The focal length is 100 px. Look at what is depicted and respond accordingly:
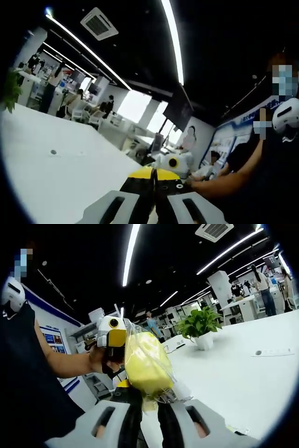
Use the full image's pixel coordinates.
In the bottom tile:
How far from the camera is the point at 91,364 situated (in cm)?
23.6

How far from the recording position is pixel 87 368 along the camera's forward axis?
24.0 cm

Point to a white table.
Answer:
(243, 378)

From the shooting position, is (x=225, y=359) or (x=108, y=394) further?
(x=108, y=394)

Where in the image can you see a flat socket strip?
[273, 351]

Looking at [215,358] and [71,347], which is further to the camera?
[71,347]

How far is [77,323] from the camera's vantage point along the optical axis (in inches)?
109.66

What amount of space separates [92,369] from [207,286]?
20.744 feet

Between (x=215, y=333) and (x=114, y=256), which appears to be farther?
(x=114, y=256)

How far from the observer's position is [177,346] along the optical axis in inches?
44.79

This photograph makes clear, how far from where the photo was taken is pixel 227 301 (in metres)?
3.426

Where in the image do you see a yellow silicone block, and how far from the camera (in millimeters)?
(144, 361), 79 millimeters

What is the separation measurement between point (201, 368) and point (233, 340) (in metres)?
0.354

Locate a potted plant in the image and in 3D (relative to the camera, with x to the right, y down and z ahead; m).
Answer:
[200, 324], at (0.340, -0.065, 0.607)

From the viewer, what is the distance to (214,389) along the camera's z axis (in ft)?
0.935

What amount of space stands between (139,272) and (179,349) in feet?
8.773

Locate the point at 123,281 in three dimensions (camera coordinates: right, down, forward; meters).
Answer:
(-0.787, -1.517, 2.500)

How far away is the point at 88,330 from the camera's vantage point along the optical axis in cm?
226.9

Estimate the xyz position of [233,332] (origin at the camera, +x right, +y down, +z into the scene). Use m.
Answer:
(0.731, -0.014, 0.635)

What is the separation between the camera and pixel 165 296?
17.461ft

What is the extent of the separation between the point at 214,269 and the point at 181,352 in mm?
5375
